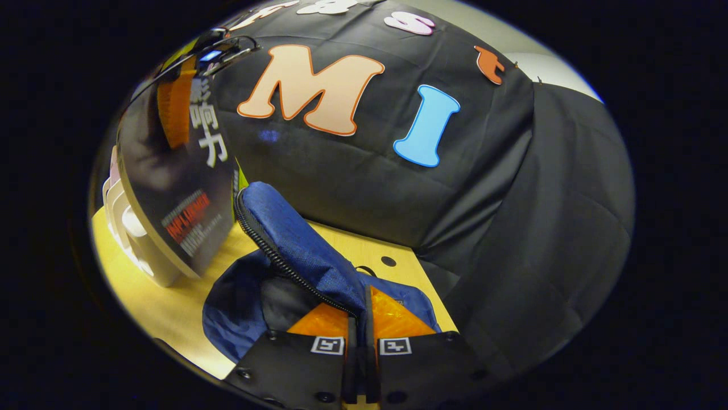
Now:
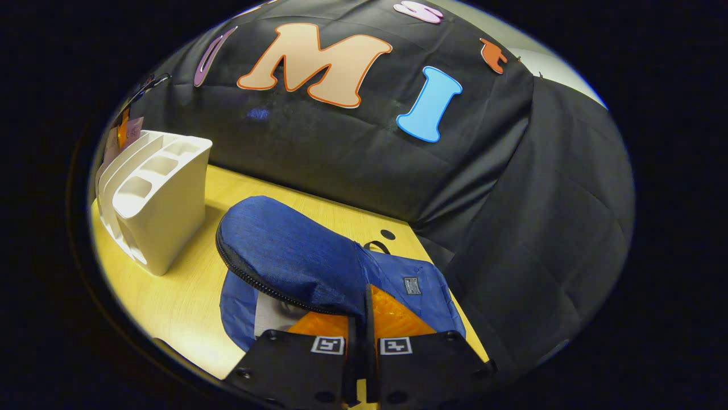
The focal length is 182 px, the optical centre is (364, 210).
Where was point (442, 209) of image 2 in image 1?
[445, 234]
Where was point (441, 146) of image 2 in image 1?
[441, 170]
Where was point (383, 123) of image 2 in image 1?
[379, 150]
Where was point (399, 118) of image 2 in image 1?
[396, 144]
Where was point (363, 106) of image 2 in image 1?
[359, 133]
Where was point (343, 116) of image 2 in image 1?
[340, 144]
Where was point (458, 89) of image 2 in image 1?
[456, 106]
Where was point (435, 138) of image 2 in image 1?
[435, 162]
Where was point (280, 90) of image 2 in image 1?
[278, 118]
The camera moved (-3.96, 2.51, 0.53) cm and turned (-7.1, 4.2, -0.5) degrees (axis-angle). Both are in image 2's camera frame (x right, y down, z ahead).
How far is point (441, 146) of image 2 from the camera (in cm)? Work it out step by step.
In image 1: (441, 170)
Lens distortion: too large to triangulate
Depth by eye ≈ 51.5 cm
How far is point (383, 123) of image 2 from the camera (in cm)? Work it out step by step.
In image 1: (379, 150)
Lens distortion: too large to triangulate
Depth by eye ≈ 45.3 cm
